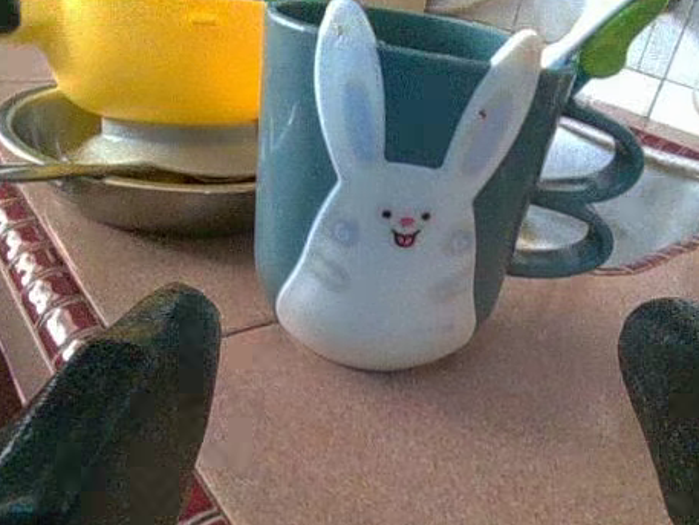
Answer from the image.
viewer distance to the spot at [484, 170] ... 0.150m
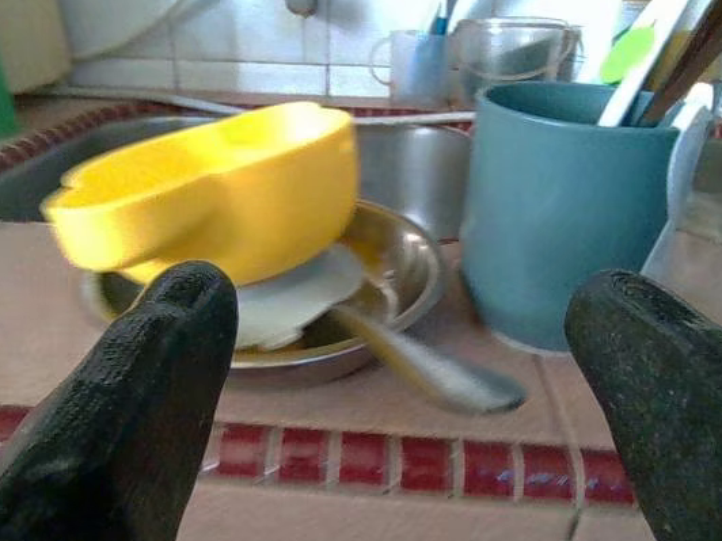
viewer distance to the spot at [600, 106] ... 0.224m
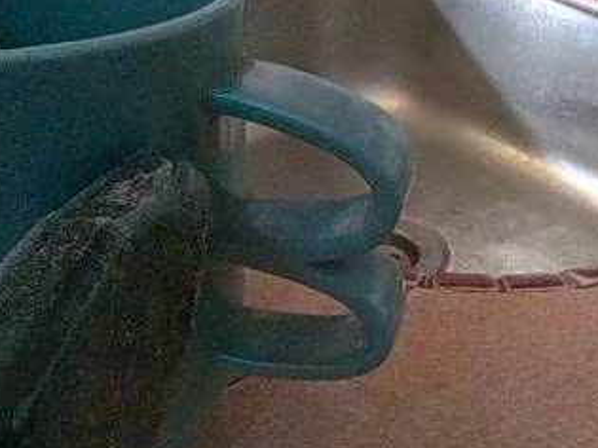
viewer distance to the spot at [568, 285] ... 0.204m
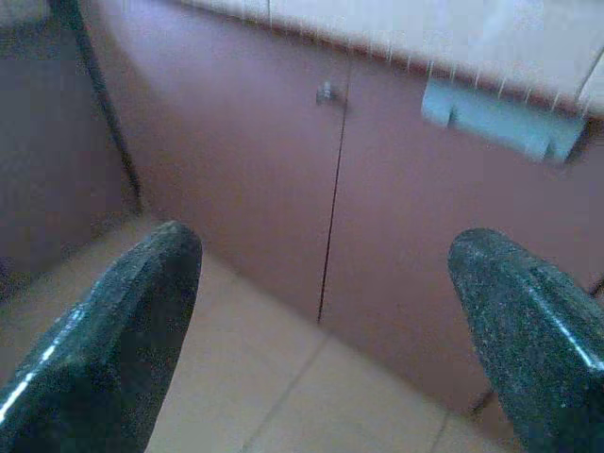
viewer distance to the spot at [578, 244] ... 0.381m
